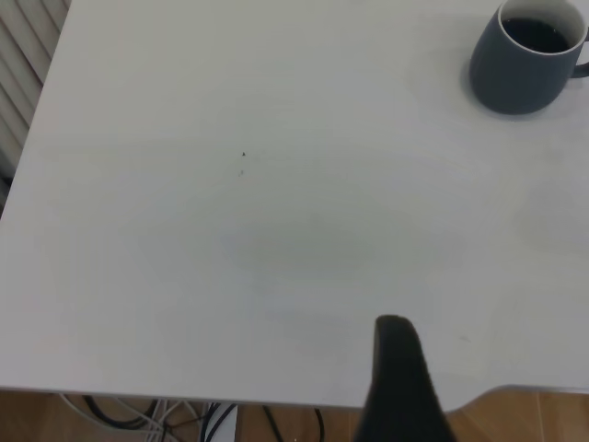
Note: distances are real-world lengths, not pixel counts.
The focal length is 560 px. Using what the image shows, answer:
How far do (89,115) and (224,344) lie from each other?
0.282 meters

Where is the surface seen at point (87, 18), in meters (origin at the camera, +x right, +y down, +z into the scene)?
(-0.239, -0.235, 0.639)

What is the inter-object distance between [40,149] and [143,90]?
0.388 feet

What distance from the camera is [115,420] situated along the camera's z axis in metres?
1.488

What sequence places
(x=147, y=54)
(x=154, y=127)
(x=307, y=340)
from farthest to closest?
(x=147, y=54) > (x=154, y=127) > (x=307, y=340)

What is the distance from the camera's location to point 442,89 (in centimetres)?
58.7

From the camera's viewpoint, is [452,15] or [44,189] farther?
[452,15]

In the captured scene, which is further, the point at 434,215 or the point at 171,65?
the point at 171,65

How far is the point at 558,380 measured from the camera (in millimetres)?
461

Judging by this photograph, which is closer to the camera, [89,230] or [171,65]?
[89,230]

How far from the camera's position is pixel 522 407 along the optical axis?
56.25 inches

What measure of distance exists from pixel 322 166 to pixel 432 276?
0.491ft

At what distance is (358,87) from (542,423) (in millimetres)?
1167

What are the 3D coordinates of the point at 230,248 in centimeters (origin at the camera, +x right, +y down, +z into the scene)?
(-6.5, 1.9, 51.6)

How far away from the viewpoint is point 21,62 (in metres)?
0.712

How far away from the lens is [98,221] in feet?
1.741

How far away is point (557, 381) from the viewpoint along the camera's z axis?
0.461 meters

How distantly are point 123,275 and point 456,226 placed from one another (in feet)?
1.000

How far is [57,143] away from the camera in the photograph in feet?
1.867

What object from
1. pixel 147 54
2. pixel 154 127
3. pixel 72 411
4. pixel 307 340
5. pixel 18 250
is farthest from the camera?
pixel 72 411

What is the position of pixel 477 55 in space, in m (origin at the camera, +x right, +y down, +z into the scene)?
(0.175, -0.171, 0.563)

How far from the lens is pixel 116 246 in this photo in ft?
1.705

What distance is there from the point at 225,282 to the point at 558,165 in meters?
0.335
